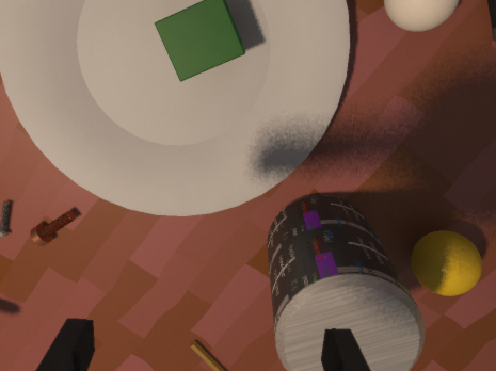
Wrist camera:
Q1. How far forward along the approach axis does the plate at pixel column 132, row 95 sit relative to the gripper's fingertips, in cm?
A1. 17.1 cm.

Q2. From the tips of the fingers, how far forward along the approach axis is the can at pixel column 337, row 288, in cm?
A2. 5.9 cm.

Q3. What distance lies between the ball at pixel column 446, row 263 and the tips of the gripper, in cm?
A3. 19.7 cm.

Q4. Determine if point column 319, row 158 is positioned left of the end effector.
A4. No.

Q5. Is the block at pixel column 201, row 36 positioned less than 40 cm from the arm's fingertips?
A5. Yes.

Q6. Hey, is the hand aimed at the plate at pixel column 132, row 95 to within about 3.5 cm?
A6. No.

